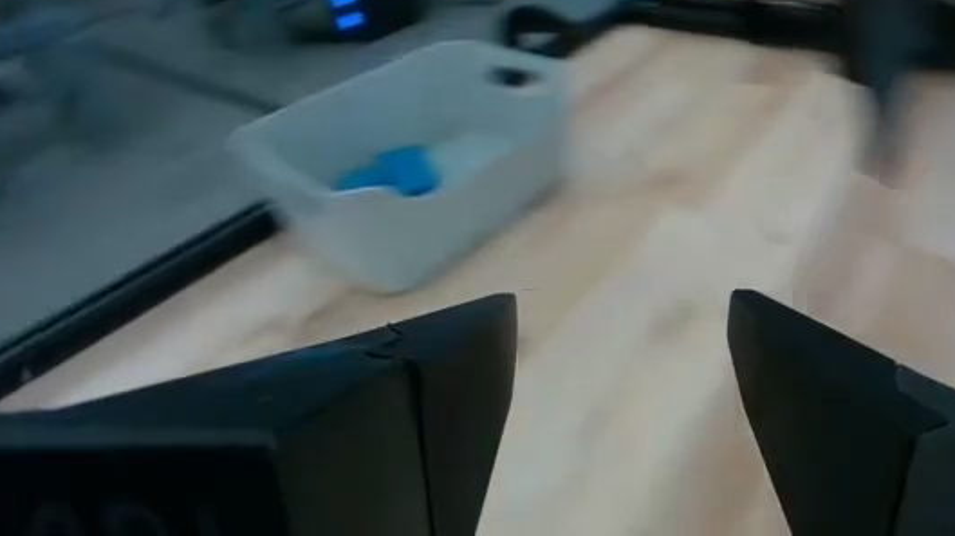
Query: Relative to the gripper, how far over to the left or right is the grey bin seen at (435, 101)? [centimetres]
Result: Close to 11.7 centimetres left.
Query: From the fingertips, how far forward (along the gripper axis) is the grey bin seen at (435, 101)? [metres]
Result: 0.379 metres along the approach axis.
